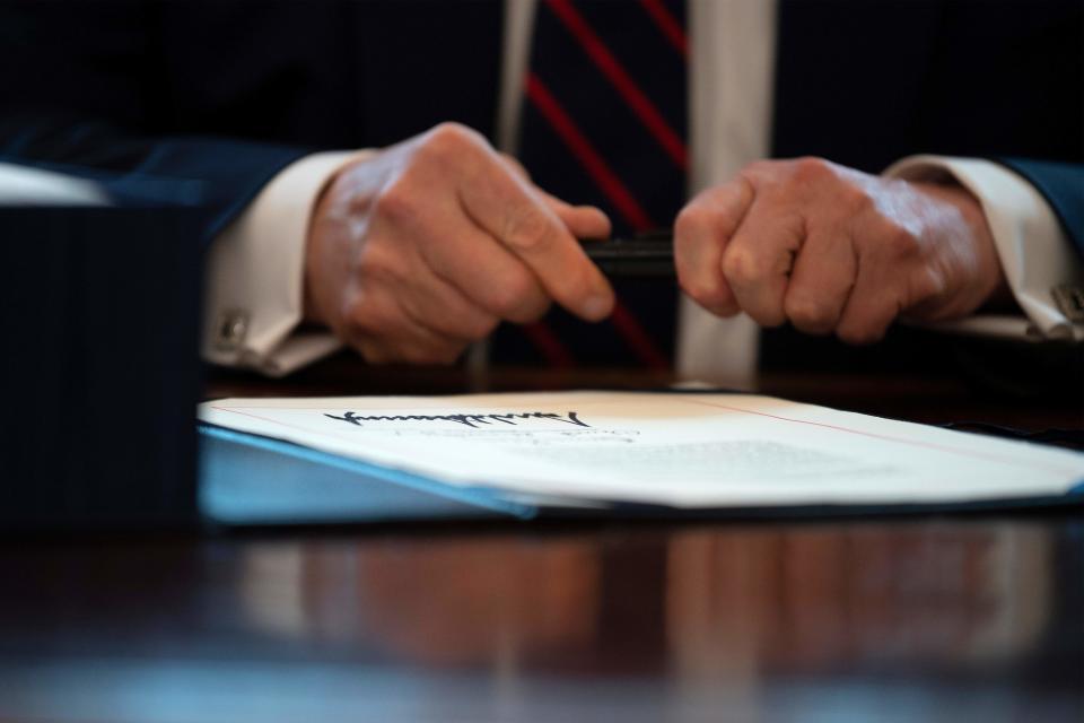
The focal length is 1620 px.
- the shirt cuff at 268,276 measured width (inches): 2.4
